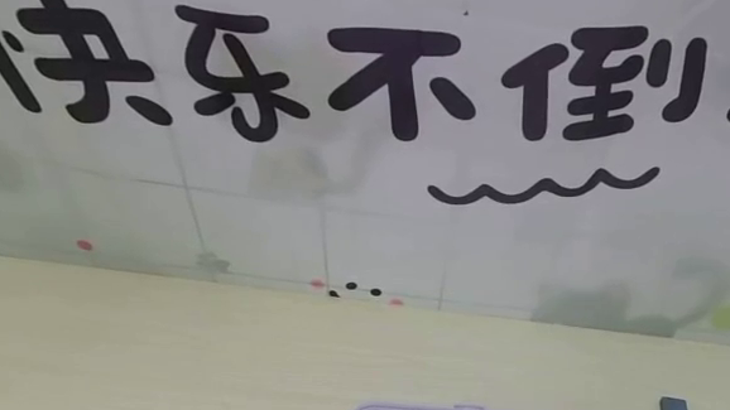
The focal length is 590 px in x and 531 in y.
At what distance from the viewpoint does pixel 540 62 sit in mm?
423

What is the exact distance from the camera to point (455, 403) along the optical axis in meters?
0.50

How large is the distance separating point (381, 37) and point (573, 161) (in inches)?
7.14

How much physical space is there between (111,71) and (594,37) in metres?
0.36

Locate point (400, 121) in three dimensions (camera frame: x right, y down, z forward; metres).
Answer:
(0.029, -0.073, 0.487)

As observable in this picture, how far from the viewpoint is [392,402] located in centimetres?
51.3

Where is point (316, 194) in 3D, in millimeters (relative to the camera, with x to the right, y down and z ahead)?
(-41, -9, 560)

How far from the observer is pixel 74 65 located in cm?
52.5

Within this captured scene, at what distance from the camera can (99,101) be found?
54.2cm

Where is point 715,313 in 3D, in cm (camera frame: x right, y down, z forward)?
(36.0, 12.1, 54.1)

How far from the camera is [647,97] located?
432 millimetres

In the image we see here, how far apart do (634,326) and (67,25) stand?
0.57m

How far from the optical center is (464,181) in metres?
0.51

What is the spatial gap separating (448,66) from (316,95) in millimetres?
106

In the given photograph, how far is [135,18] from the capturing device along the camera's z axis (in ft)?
1.61

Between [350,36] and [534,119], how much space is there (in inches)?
5.80

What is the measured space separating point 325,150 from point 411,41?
5.16 inches

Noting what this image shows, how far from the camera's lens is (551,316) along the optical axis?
0.60 m
